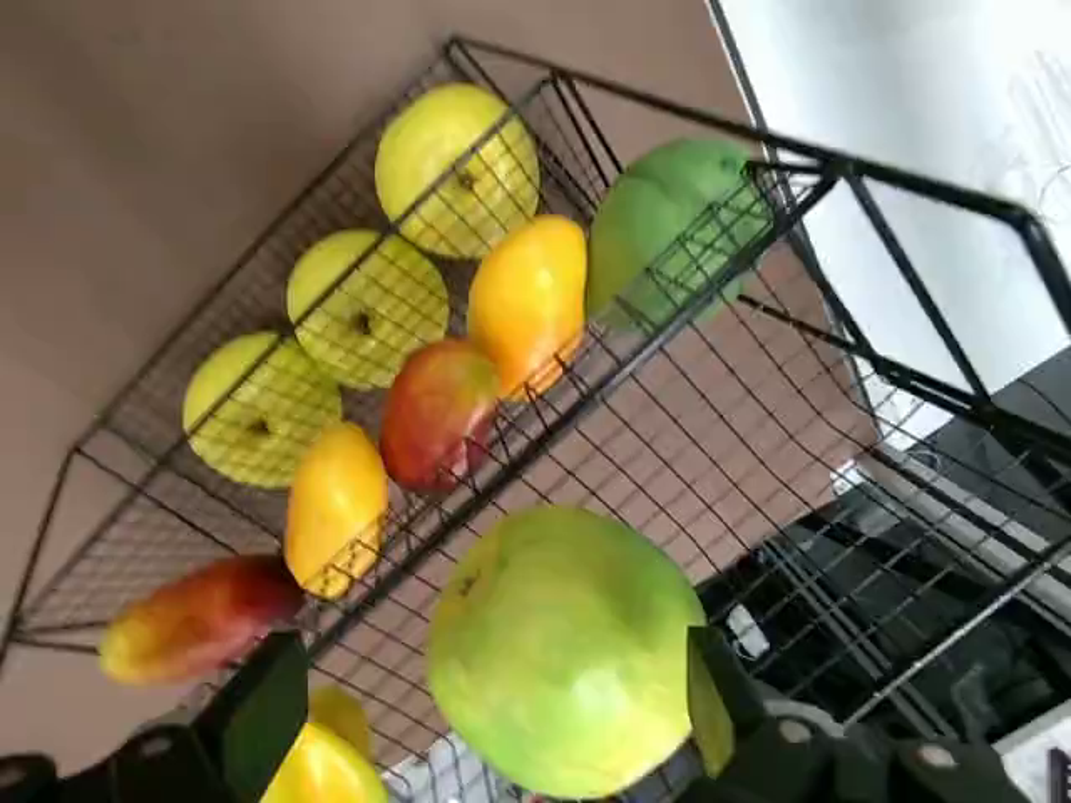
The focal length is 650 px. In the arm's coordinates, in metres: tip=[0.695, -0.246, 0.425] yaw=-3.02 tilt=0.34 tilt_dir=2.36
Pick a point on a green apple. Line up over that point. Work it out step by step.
Green apple: pixel (561, 648)
Spot straight below the gripper: (438, 366)
Offset right in the picture ≈ 0.018 m
Offset up in the picture ≈ -0.018 m
Picture right, in the arm's axes = (cos(yaw), sin(yaw)) = (cos(-3.02), sin(-3.02)) = (-0.993, -0.121)
Picture up, in the arm's axes = (-sin(yaw), cos(yaw)) = (0.121, -0.993)
Move = offset right · picture right + offset up · picture up = 0.018 · (-0.993, -0.121) + (-0.018) · (0.121, -0.993) = (-0.020, 0.016) m
Target = tip + move = (0.695, -0.246) + (-0.020, 0.016) = (0.675, -0.230) m
Length of the move = √((-0.020)² + 0.016²) = 0.026 m
Already lined up (within 0.02 m)? 0.026 ≥ 0.02, so no
